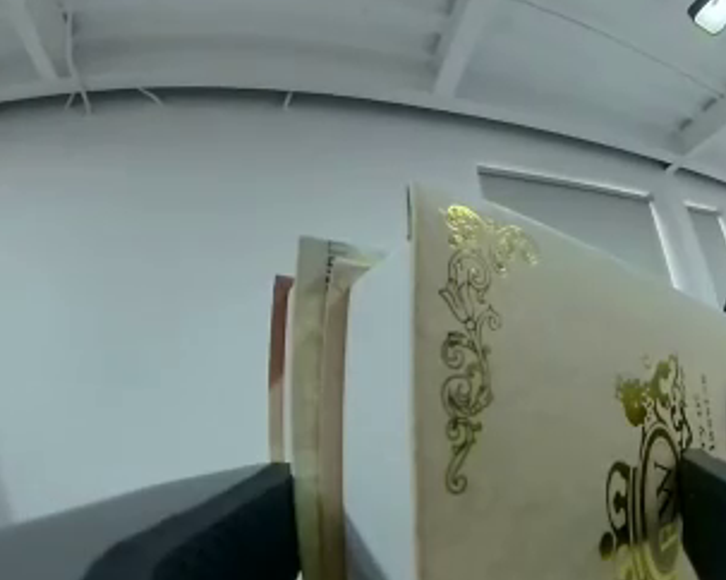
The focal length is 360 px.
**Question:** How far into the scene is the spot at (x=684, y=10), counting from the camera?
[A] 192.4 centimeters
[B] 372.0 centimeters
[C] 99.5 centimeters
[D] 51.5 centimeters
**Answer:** [C]

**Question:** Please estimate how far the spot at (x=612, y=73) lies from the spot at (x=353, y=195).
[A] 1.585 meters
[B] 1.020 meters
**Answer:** [A]

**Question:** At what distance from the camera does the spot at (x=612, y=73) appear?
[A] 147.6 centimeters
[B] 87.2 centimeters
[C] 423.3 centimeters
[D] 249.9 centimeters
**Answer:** [A]

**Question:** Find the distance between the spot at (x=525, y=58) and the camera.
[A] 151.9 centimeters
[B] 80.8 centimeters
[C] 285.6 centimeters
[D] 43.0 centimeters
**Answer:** [A]

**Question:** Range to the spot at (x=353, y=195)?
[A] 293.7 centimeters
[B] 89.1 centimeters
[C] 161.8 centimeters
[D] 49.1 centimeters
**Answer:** [C]

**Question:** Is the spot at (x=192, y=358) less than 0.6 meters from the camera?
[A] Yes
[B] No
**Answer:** [B]

